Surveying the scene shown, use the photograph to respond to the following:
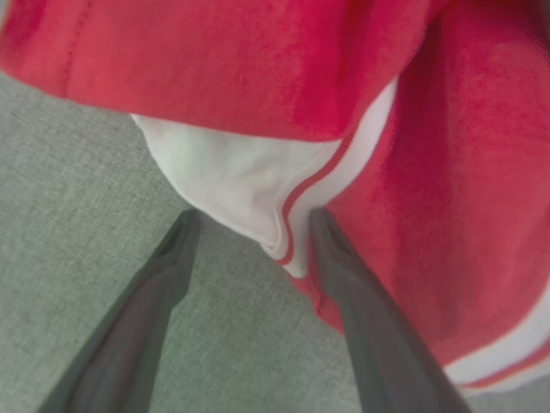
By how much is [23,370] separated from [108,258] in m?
0.058

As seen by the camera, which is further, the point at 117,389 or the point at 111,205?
the point at 111,205

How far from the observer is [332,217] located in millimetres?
95

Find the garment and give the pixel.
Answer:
(474, 172)

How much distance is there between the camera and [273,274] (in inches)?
3.93

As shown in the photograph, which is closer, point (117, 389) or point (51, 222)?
point (117, 389)

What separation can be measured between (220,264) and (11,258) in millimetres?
78

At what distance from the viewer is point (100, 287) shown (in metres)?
0.099

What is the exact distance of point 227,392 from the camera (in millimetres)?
104

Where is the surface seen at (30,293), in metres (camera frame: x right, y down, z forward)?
(-0.090, 0.032, 0.099)

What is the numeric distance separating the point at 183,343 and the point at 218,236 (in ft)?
0.136

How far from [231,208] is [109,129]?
5.1 cm

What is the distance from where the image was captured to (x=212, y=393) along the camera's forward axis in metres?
0.104

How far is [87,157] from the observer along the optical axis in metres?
0.095

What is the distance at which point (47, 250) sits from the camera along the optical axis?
0.320ft

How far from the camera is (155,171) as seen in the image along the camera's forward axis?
9.6 centimetres

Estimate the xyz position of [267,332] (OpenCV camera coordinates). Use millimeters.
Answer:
(-3, 45, 102)
